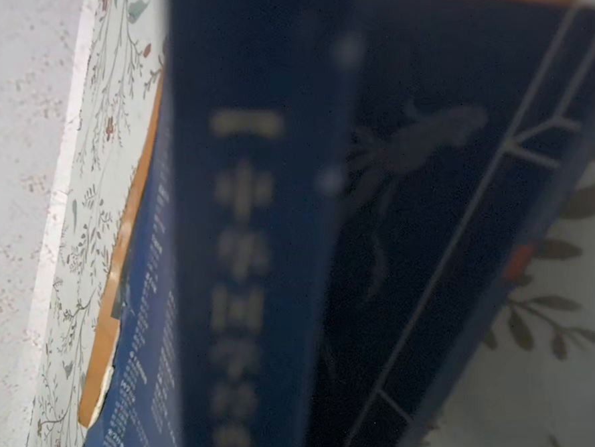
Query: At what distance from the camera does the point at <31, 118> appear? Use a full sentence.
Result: Seen from the camera, the point at <31, 118> lies at a depth of 37.7 cm.
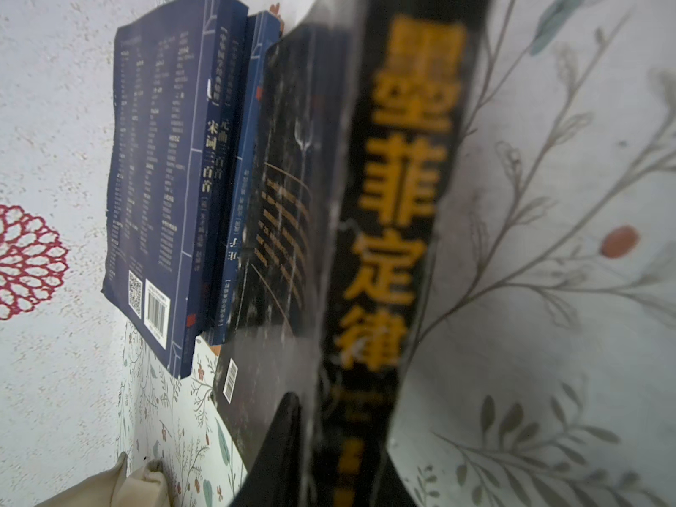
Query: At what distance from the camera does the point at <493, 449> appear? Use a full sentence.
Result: Seen from the camera, the point at <493, 449> lies at a depth of 9.5 cm.
